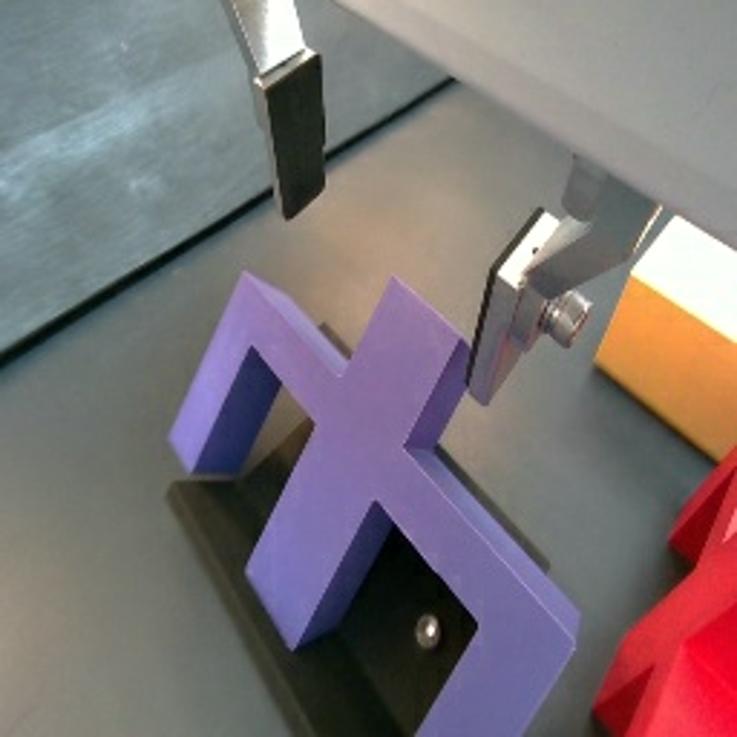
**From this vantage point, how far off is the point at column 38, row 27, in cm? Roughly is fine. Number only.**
28

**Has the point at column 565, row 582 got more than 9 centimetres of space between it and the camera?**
yes

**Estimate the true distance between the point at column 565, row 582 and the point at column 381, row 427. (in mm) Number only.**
111

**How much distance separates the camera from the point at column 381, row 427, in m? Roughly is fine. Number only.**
0.15

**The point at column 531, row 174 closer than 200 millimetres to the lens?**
no

